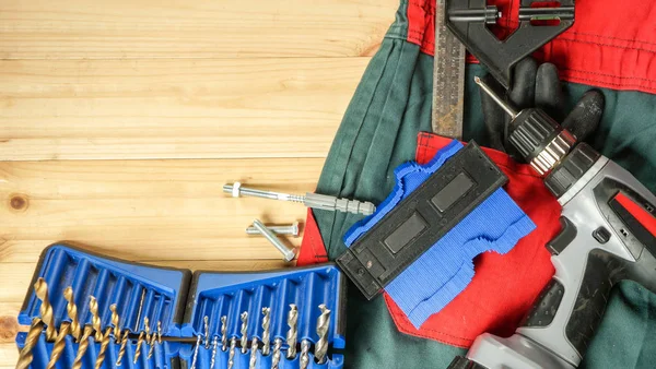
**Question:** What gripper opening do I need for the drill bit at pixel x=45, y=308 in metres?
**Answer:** 0.010

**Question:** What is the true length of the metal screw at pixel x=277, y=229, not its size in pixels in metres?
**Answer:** 0.043

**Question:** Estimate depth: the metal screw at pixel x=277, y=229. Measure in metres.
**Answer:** 0.764

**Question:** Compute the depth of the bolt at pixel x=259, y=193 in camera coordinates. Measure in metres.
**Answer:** 0.757

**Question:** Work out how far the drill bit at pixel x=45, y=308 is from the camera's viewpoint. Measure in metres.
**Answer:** 0.707

